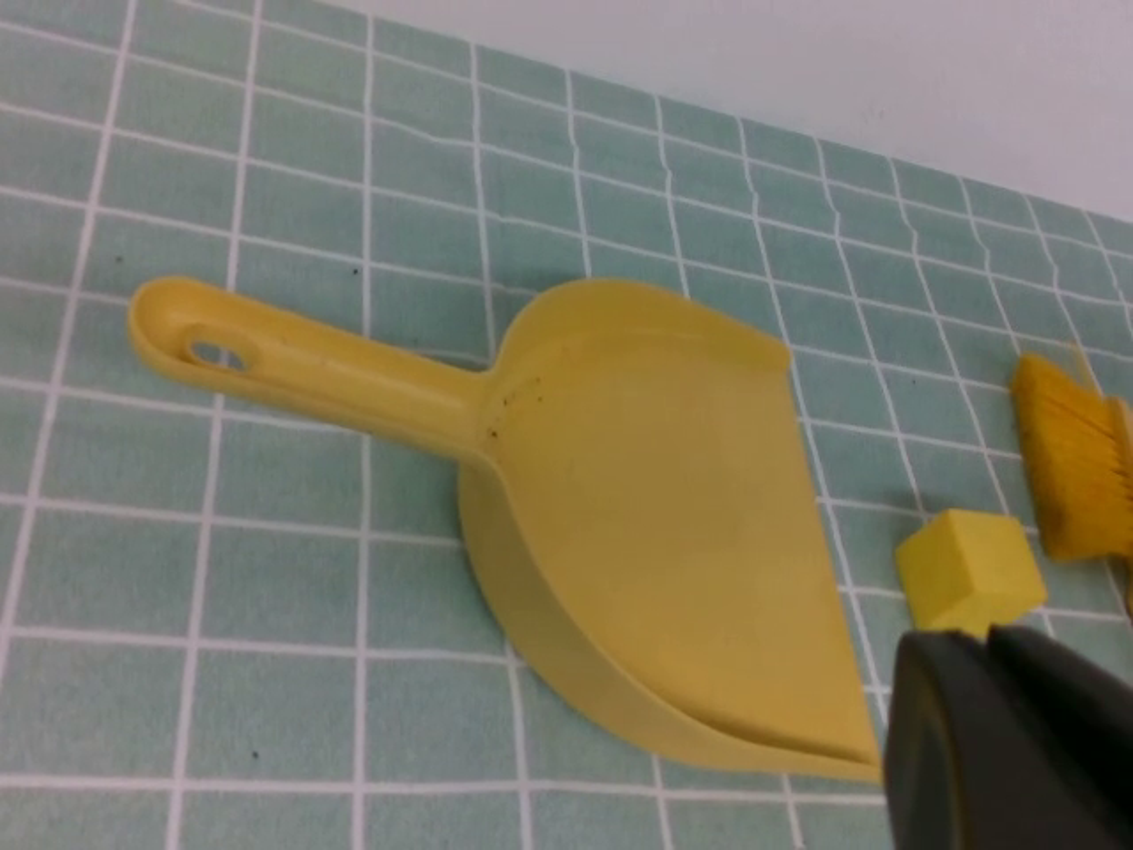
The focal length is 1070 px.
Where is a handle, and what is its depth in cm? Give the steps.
Position in the image: (289, 362)
Endpoints: (129, 311), (475, 426)
Apparent size = √((475 - 129)² + (426 - 311)²) = 365 px
Physical size ≈ 10.5 cm
Distance = focal length × physical size / apparent size = 1070 × 10.5 / 365 = 30.8 cm
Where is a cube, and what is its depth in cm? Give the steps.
Position in the image: (969, 571)
Endpoints: (908, 596), (1030, 549)
Apparent size = √((1030 - 908)² + (596 - 549)²) = 131 px
Physical size ≈ 4.9 cm
Distance = focal length × physical size / apparent size = 1070 × 4.9 / 131 = 40.0 cm
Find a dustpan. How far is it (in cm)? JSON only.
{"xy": [639, 514], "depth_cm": 39.6}
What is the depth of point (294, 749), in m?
0.31
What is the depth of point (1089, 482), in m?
0.50
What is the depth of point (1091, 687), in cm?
9.5
